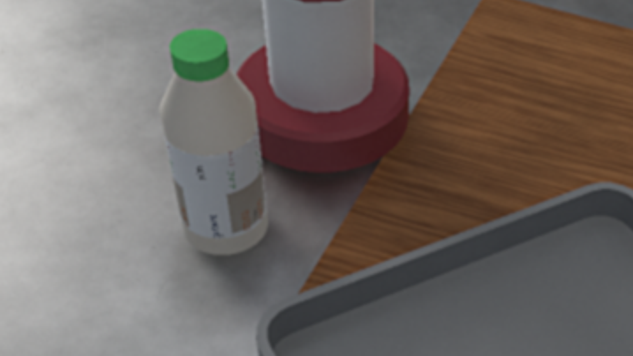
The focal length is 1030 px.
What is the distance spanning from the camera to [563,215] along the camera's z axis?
2.135ft

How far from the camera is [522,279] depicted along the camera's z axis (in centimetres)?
62.8

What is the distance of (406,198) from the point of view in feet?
2.257

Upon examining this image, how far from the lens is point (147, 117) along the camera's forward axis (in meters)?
0.756

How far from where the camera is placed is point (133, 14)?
33.28 inches

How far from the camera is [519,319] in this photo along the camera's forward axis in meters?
0.605
